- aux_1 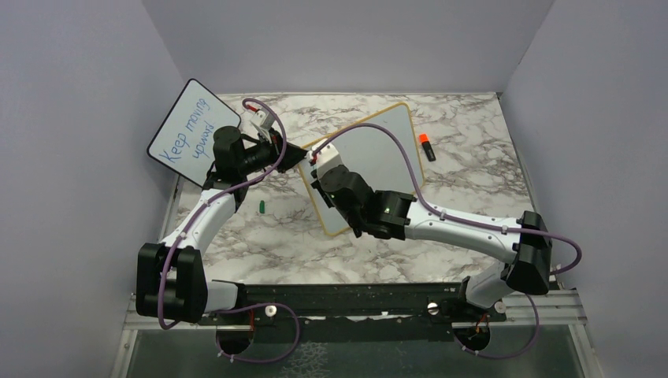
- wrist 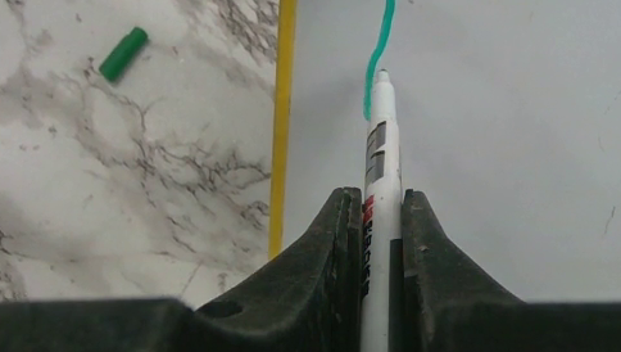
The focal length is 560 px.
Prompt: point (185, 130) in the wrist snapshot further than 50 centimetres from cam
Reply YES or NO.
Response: NO

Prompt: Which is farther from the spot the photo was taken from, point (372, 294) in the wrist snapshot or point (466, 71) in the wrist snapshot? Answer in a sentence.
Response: Comparing how far point (372, 294) in the wrist snapshot and point (466, 71) in the wrist snapshot are from the camera, the farther is point (466, 71) in the wrist snapshot.

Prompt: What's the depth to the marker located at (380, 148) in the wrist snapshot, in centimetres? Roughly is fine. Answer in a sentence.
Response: The image puts the marker located at (380, 148) in the wrist snapshot at a depth of 16 centimetres.

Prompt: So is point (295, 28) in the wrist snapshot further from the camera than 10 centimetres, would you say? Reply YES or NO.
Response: YES

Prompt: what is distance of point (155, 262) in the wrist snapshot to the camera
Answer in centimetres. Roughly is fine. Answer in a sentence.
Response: The camera sees point (155, 262) in the wrist snapshot at a depth of 37 centimetres.

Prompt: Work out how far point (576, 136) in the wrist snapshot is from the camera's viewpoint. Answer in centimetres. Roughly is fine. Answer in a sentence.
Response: The image puts point (576, 136) in the wrist snapshot at a depth of 22 centimetres.

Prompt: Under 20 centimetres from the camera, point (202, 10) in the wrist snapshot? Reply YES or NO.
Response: NO

